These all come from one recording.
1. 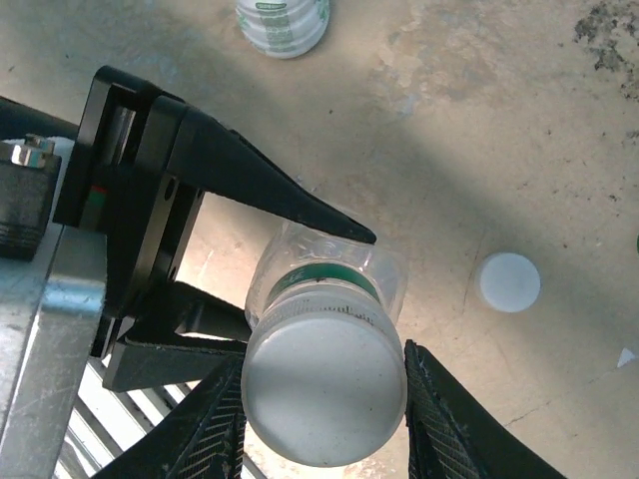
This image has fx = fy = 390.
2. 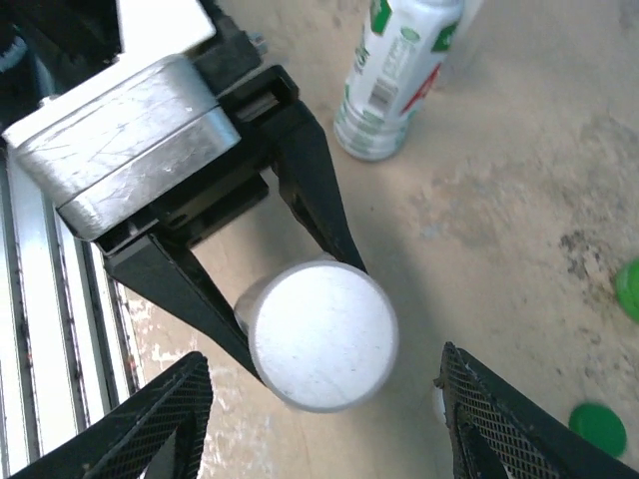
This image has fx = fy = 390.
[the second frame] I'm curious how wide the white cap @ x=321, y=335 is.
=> Maybe 3.8 centimeters.
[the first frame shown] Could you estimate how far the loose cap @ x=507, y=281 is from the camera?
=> Maybe 25.8 centimeters.
